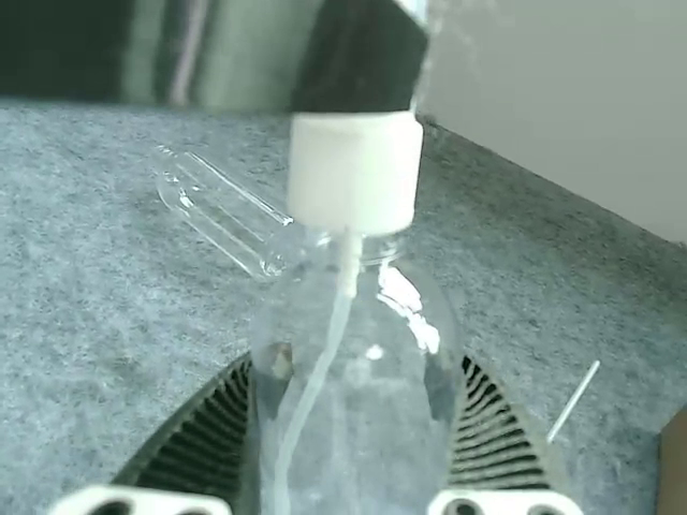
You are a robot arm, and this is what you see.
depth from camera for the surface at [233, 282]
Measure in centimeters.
26.2 cm

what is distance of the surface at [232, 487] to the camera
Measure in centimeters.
8.8 cm

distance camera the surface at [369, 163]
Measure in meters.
0.086 m

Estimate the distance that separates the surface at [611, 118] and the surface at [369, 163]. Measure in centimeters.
37.6 cm

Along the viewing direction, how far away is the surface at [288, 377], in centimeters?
10.3 cm

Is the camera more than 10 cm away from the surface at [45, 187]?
yes

